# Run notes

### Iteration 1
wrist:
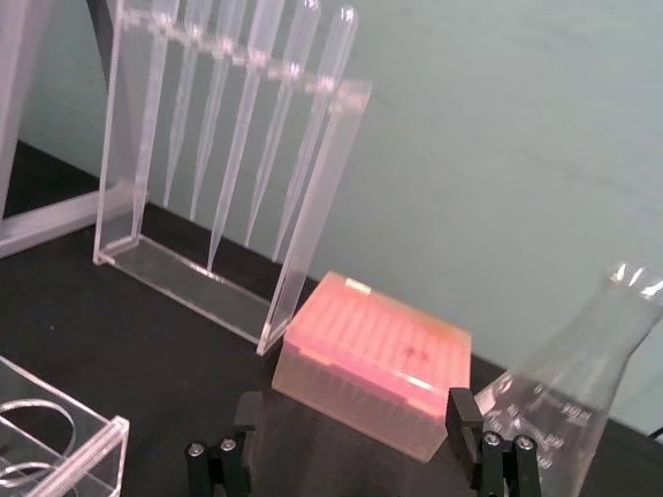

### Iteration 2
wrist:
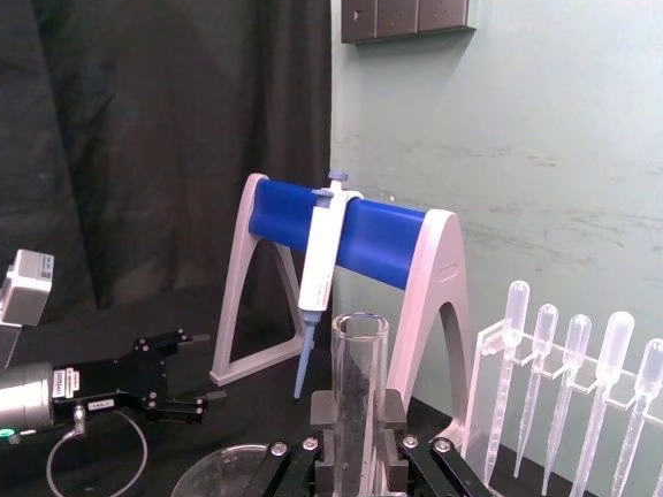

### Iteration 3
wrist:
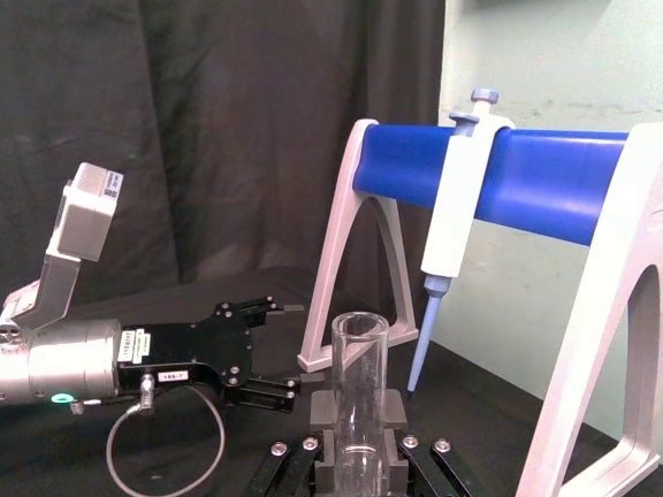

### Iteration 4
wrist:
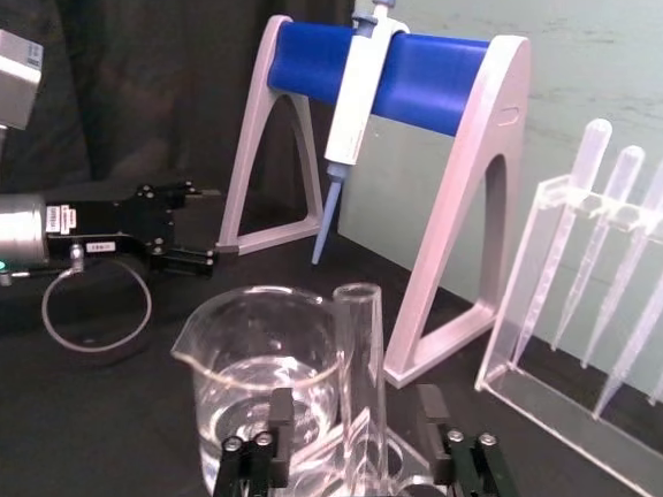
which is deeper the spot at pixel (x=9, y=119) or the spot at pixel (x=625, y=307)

The spot at pixel (x=625, y=307).

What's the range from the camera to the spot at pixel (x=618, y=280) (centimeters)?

30.6 cm.

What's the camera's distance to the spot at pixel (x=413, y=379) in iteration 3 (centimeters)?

36.8 cm.

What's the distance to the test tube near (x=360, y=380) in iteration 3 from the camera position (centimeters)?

13.8 cm.

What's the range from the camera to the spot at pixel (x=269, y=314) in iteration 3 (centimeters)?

39.6 cm.

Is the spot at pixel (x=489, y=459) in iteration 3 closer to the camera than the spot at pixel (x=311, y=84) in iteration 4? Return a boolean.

True

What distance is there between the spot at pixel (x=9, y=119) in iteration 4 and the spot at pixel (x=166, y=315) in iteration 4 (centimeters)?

24.0 cm.

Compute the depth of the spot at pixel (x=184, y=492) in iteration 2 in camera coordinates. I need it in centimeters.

29.5 cm.

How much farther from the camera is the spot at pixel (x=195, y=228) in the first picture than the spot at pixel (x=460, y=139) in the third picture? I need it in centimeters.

11.6 cm.

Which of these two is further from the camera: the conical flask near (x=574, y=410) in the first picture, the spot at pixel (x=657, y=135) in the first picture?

The spot at pixel (x=657, y=135) in the first picture.

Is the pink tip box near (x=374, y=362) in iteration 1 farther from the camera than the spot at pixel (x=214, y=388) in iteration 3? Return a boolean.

False

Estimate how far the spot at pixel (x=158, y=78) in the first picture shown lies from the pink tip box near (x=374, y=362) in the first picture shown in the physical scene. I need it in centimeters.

22.9 cm.

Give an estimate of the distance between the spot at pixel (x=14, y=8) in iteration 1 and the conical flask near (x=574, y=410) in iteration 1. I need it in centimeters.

39.8 cm.

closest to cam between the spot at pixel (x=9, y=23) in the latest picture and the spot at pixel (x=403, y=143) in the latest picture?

The spot at pixel (x=9, y=23) in the latest picture.

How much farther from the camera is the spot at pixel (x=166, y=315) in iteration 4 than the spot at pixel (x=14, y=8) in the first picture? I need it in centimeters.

19.0 cm.

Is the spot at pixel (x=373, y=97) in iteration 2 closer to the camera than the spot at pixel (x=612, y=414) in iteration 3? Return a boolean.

False

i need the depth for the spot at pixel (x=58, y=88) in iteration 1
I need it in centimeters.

82.0 cm.

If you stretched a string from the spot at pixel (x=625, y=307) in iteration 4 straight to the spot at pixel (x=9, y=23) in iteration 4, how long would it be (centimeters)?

95.9 cm.

